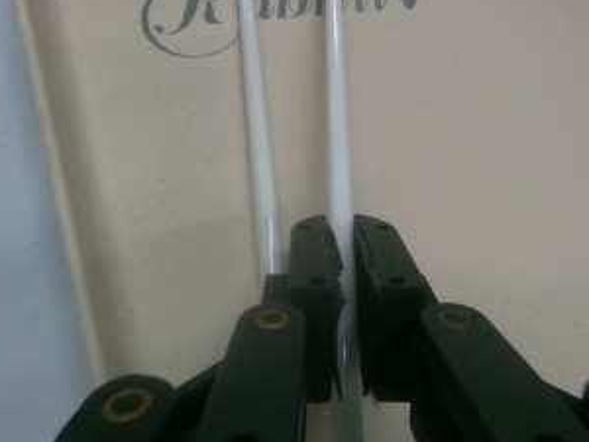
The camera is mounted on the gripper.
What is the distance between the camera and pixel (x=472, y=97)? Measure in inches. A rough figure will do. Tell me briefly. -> Approximately 6 inches.
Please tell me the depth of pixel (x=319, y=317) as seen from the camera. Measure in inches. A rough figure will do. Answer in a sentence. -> It's about 3 inches away.
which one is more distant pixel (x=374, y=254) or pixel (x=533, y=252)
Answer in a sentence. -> I'd go with pixel (x=533, y=252).
